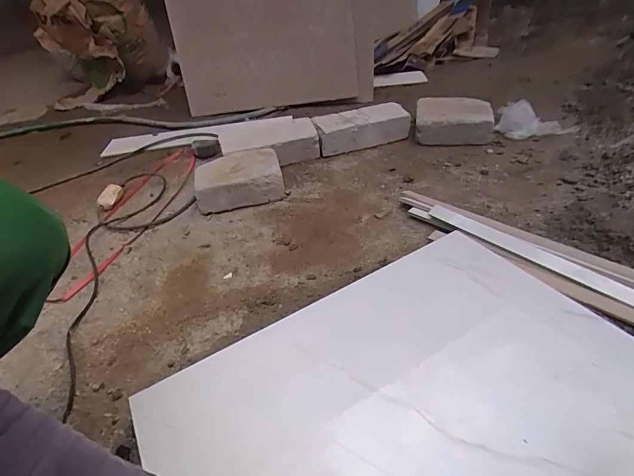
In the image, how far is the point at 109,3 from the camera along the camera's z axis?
168.9cm

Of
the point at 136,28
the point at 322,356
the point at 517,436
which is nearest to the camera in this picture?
the point at 517,436

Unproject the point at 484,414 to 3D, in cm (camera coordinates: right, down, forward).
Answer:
(18.7, 19.7, 43.7)

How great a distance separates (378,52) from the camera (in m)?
1.964

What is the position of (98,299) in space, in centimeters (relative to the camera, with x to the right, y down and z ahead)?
(-41.6, 11.8, 74.7)

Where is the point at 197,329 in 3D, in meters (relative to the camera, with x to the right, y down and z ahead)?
(-0.204, 0.155, 0.668)

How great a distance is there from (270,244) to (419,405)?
0.476 m

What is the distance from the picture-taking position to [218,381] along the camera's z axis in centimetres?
50.3

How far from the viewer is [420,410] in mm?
447

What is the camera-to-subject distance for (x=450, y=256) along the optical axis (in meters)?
0.655

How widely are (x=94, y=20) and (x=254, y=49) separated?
89.1 cm

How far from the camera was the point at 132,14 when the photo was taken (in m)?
1.766

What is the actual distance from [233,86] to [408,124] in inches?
25.61

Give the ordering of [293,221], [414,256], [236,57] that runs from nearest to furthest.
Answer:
[414,256]
[293,221]
[236,57]

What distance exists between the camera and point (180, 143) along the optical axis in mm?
1274

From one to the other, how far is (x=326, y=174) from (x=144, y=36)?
1364 mm

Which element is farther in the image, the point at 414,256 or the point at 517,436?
the point at 414,256

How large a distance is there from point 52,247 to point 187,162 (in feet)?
2.758

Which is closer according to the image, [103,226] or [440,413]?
[440,413]

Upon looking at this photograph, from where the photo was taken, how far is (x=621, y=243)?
67.2 centimetres

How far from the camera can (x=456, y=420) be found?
1.422ft

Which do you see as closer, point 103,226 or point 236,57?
point 103,226

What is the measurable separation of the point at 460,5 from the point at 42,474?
2.657 m
